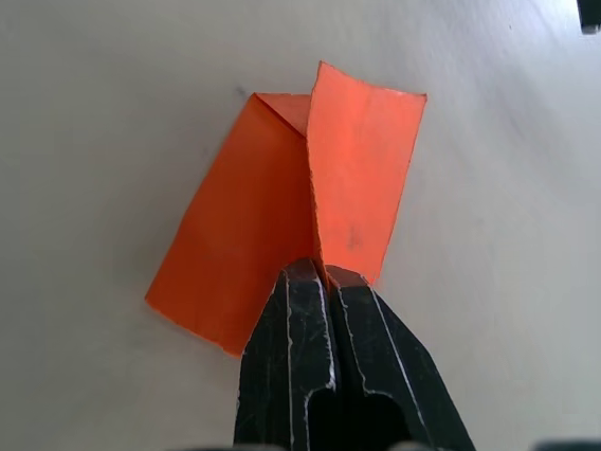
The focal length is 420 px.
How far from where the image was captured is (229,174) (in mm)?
123

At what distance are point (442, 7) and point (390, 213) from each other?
0.144 meters

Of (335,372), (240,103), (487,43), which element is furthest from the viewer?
(487,43)

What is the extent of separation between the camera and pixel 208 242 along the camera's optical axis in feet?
0.373

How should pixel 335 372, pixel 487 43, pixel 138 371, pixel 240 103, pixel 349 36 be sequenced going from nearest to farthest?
1. pixel 335 372
2. pixel 138 371
3. pixel 240 103
4. pixel 349 36
5. pixel 487 43

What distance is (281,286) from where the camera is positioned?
0.080 meters

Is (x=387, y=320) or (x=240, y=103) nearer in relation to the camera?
(x=387, y=320)

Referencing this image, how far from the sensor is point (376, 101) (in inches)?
6.20

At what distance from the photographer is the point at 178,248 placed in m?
0.109

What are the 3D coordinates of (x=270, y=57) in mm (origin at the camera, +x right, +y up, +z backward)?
(-11, 59, -146)

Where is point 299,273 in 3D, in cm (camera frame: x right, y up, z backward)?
(0.0, -1.0, -8.6)

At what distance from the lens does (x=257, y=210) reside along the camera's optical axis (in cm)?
11.9

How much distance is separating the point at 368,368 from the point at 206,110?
9.3 centimetres

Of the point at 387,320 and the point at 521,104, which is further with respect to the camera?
the point at 521,104

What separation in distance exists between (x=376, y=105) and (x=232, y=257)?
0.276 ft

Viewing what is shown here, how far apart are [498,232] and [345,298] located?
0.586 feet

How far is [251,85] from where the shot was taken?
0.452 feet

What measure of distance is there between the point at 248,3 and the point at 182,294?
104 millimetres

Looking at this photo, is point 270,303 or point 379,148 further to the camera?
point 379,148

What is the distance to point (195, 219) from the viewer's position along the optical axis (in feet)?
0.374

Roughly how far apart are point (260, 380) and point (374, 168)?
0.339 ft

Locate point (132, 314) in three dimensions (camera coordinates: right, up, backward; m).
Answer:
(-0.041, -0.022, -0.100)

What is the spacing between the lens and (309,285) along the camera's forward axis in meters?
0.079
